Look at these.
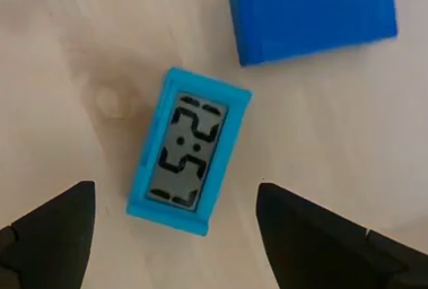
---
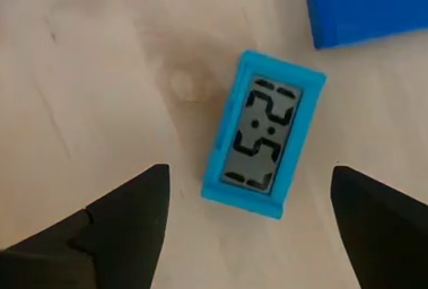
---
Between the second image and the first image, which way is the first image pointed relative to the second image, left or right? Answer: right
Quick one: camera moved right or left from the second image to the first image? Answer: right
